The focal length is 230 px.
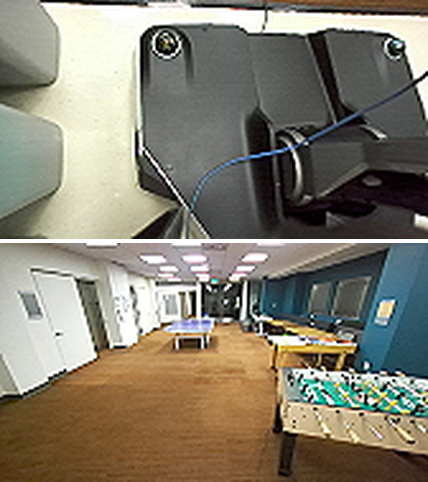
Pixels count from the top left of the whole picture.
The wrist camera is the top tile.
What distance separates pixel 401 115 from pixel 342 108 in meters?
0.16

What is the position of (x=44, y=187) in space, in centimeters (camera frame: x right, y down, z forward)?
(-40.1, 16.0, 54.7)

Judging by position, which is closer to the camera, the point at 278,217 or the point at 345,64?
the point at 278,217

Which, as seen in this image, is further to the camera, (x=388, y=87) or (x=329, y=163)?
(x=388, y=87)

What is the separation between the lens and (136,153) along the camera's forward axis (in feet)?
1.36

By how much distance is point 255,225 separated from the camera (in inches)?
15.80

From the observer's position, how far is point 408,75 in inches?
22.58

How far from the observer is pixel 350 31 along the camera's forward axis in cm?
56.6

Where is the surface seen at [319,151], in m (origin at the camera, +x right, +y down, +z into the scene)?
(0.160, 0.048, 0.350)

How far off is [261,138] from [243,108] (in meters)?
0.07

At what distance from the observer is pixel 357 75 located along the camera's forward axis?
542mm

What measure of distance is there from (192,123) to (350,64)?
1.319 feet

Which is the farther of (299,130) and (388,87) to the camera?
(388,87)

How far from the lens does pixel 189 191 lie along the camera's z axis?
39.9cm

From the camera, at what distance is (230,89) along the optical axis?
1.502 feet

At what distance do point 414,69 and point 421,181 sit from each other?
0.54 meters

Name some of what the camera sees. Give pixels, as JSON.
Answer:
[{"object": "thin blue cable", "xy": [255, 156]}]

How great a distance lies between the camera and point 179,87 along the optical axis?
1.451ft
